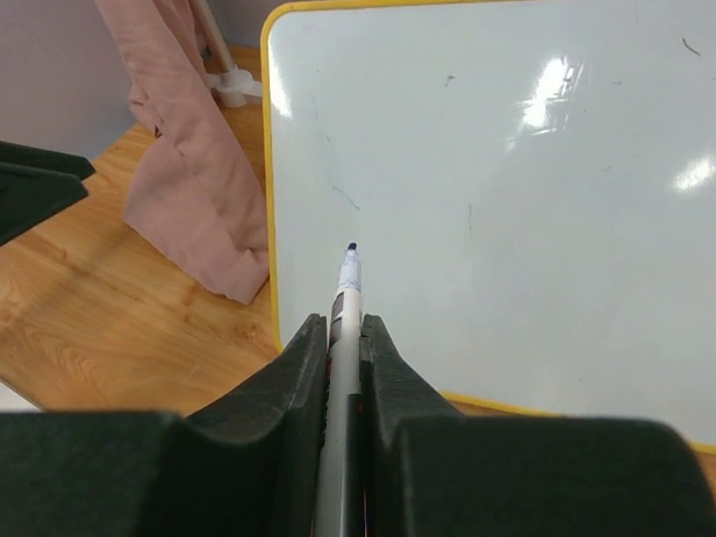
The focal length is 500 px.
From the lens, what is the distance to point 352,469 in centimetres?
9.6

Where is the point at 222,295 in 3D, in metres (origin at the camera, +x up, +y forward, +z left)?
(-0.028, 0.524, 0.141)

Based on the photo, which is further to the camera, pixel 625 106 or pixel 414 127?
pixel 414 127

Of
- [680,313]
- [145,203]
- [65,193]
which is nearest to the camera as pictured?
[65,193]

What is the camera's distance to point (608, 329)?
0.309 m

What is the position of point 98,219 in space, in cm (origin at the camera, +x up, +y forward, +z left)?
(6.4, 64.8, 33.6)

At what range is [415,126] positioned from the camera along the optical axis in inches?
12.93

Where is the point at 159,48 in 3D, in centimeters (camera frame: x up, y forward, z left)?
(17.9, 40.3, 16.0)

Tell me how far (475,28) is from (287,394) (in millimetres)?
280

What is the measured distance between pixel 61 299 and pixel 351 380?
0.570 metres

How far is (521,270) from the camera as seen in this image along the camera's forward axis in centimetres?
32.3

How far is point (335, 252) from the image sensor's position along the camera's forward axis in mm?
384

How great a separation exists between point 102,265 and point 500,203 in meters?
0.481

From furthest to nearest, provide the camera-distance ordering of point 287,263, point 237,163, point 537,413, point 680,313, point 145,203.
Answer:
point 145,203 > point 237,163 > point 287,263 > point 537,413 > point 680,313

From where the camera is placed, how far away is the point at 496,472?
32mm

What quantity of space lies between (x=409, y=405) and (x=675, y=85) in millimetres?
271

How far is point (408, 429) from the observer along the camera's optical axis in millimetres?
36

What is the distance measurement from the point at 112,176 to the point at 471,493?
76.7cm

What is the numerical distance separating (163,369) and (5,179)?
0.277m

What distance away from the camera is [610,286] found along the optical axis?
0.987ft

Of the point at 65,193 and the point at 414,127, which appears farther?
the point at 414,127

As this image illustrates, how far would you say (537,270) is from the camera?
1.045 feet

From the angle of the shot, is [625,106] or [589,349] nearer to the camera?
[625,106]
